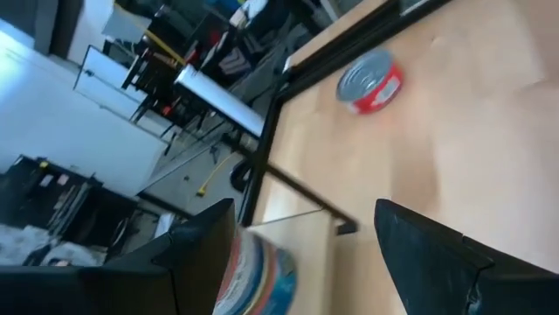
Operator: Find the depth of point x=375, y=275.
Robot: 0.258 m
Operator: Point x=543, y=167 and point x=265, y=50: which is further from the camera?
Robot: point x=265, y=50
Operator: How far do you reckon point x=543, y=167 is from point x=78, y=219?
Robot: 3.250 m
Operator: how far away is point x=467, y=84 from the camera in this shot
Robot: 0.289 m
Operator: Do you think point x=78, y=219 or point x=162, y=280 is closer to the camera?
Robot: point x=162, y=280
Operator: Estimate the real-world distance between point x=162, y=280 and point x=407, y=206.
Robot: 0.262 m
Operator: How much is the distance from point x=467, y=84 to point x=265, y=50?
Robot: 2.731 m
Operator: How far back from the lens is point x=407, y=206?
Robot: 0.270 m
